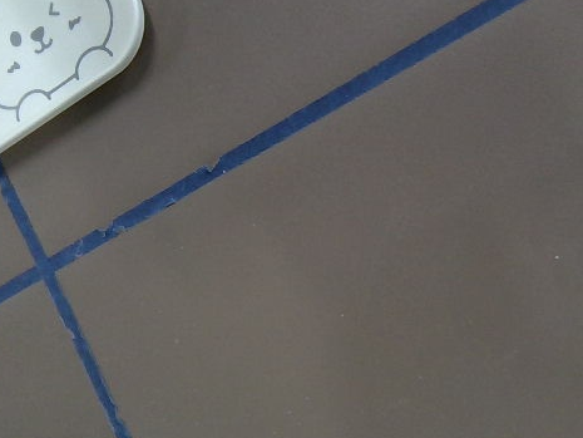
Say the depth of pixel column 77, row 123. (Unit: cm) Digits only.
36.4
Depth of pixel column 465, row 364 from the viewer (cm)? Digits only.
29.8
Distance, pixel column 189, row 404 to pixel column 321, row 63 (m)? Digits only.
0.214
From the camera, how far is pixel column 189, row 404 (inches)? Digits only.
13.8
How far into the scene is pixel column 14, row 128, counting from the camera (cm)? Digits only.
37.4
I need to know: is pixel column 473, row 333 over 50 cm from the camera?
No.
